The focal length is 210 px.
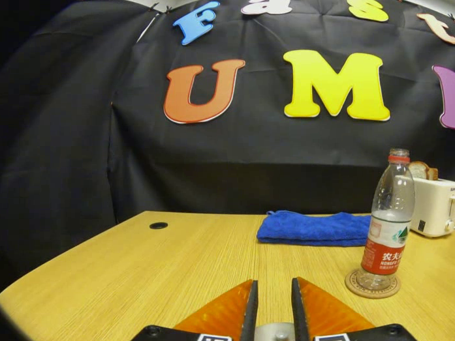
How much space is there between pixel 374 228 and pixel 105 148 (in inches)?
34.89

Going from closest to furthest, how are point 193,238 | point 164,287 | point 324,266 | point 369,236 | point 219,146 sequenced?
point 369,236
point 164,287
point 324,266
point 193,238
point 219,146

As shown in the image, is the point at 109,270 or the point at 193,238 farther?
the point at 193,238

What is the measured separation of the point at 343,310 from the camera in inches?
2.96

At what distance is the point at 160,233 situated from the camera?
1.616 feet

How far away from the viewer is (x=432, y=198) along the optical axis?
29.2 cm

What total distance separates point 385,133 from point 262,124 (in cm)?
38.5

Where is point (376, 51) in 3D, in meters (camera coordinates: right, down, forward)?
(0.481, -0.530, 0.495)

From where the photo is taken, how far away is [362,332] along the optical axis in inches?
1.85

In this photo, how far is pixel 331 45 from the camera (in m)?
0.552

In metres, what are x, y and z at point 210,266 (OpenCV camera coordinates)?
(-0.037, 0.183, 0.324)

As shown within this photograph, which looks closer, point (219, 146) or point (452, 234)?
point (452, 234)

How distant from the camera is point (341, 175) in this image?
1.789 ft

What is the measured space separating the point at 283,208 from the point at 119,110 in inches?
30.42

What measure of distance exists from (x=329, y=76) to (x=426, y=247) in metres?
0.619

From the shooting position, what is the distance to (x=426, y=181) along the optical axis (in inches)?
12.54

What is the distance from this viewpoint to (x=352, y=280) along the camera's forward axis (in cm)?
22.7
